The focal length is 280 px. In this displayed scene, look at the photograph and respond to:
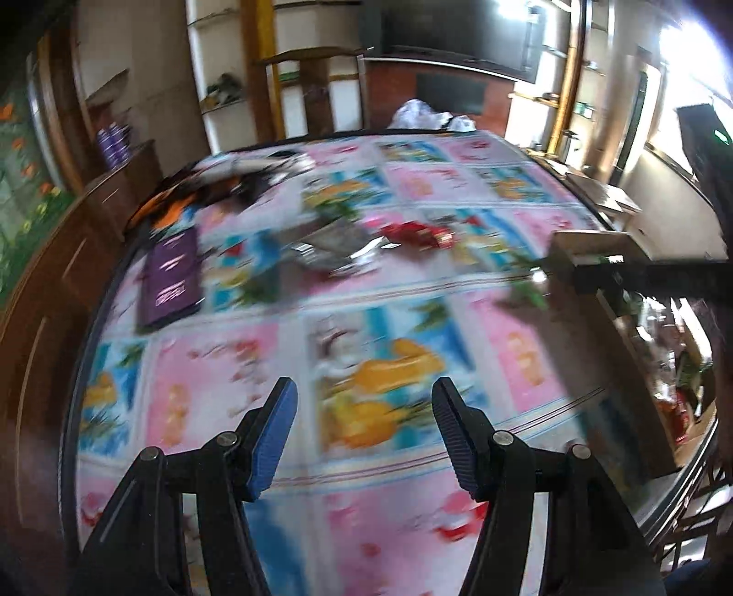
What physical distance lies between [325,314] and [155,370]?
0.174m

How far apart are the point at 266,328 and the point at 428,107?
5.552 feet

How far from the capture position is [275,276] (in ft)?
0.903

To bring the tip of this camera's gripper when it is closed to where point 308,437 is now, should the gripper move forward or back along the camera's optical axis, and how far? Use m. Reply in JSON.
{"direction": "forward", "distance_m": 0.048}

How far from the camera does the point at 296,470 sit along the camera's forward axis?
0.536 ft

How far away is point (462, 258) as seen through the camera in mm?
290

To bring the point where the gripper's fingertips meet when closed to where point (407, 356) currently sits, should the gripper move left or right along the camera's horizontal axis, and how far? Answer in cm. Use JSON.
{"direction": "right", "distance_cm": 3.3}

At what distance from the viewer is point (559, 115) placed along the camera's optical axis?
1478 mm

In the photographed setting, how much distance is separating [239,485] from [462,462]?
6.6 centimetres

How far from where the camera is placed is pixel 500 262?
0.944ft

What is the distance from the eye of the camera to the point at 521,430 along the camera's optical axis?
0.574 feet

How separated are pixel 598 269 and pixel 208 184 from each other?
500mm

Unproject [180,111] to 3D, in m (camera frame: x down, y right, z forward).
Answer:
(-1.078, -1.011, 1.006)

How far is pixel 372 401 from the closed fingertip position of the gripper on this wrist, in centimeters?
7.3

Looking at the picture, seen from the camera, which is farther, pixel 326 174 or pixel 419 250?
pixel 326 174

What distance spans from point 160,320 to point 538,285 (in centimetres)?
38.5

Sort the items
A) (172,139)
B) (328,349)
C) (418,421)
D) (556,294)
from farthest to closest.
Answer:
(172,139) > (556,294) > (328,349) > (418,421)

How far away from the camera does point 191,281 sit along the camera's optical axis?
0.263 meters

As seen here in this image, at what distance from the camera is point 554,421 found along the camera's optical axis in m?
0.177

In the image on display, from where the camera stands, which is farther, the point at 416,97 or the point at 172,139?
the point at 416,97

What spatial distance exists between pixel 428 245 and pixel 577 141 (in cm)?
238.1

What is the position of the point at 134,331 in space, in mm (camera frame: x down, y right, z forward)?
(25, -251, 230)

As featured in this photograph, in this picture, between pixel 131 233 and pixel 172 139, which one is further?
pixel 172 139

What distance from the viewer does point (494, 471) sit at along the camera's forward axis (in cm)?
6.5

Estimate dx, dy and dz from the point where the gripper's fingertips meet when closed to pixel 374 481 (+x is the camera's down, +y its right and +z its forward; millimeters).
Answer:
(78, 6, 29)

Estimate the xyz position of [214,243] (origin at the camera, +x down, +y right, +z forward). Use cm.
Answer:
(-8.3, -19.2, 31.6)

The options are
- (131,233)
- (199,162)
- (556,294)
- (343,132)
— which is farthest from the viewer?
(343,132)
